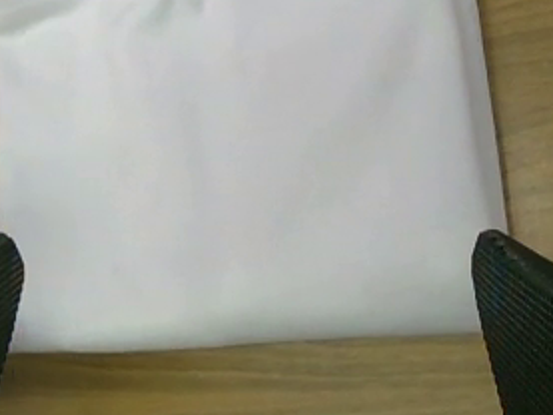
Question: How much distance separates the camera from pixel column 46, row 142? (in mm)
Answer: 354 millimeters

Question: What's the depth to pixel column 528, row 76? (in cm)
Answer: 27 centimeters

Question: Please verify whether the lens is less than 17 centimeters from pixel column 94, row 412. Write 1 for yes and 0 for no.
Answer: 0

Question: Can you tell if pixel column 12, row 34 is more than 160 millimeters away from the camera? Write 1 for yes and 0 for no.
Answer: 1

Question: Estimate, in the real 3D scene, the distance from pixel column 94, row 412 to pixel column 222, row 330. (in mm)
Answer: 101 millimeters

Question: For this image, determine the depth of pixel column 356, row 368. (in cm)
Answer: 30 centimeters

